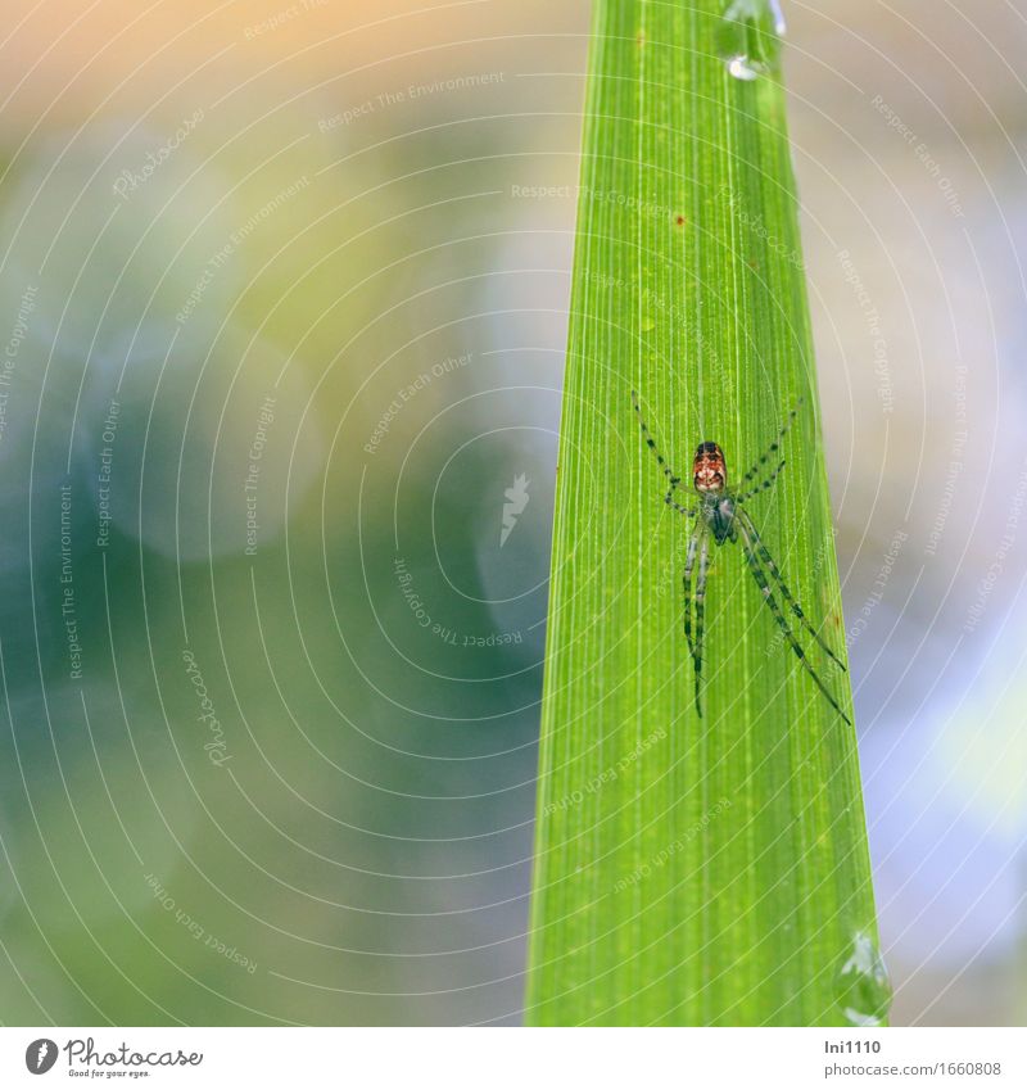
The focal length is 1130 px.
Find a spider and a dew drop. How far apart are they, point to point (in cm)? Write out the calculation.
Spider: at (724, 529), depth ≈ 6.4 cm
Dew drop: at (864, 984), depth ≈ 6.1 cm
Offset across the image ≈ 2.6 cm
Depth offset = 6.4 - 6.1 = 0.3 cm
Distance = √(offset across the image² + depth offset²) = √(2.6² + 0.3²) = 2.6 cm
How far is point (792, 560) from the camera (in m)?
0.063
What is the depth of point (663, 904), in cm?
5.8
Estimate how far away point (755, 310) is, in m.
0.064
